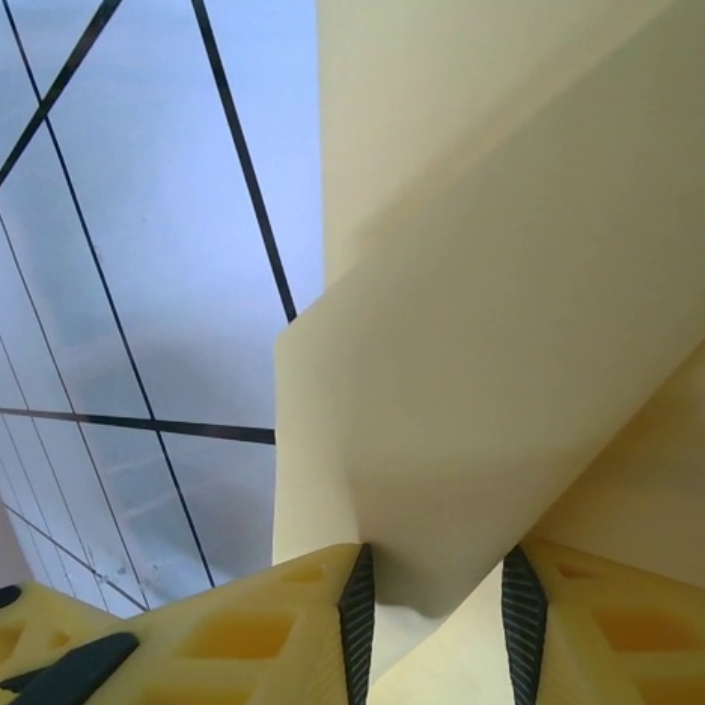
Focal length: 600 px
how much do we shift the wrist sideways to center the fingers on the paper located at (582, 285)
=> right 1.5 cm
